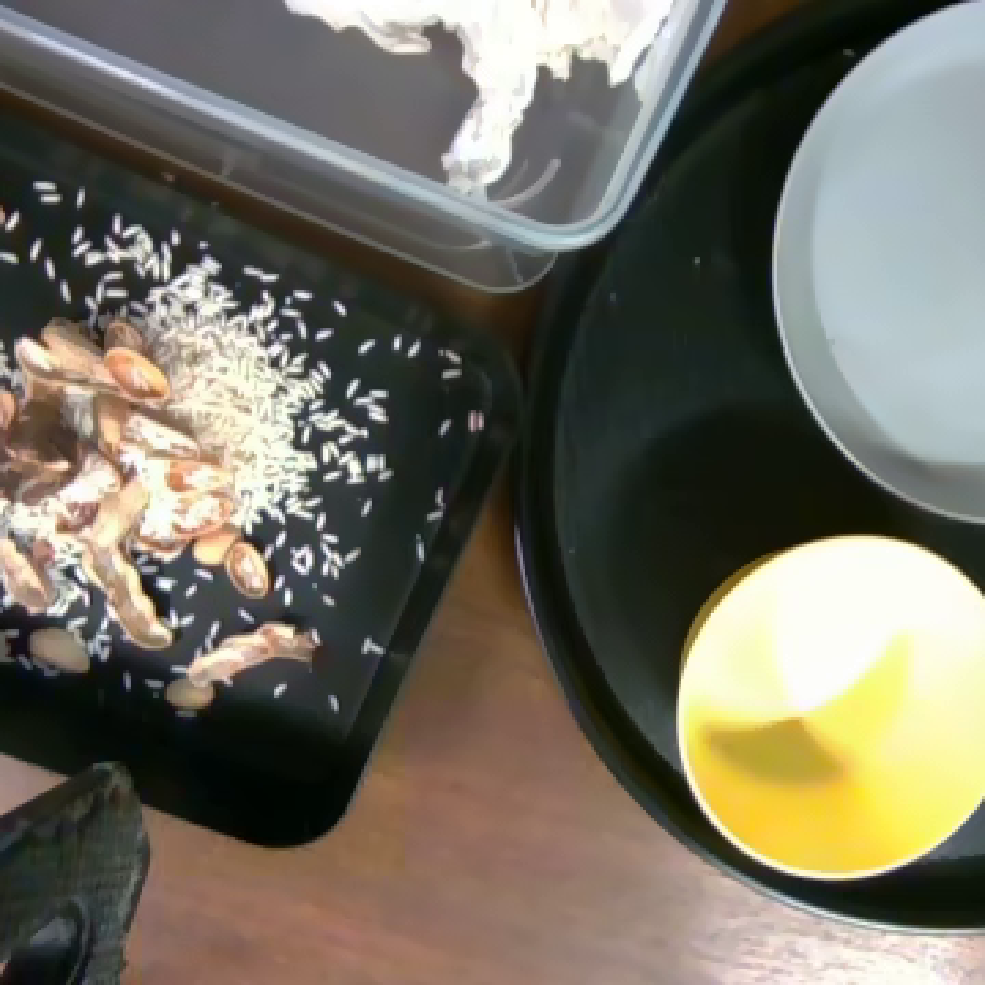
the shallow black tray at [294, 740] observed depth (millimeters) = 326
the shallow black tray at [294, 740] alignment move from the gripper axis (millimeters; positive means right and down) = -106, 152
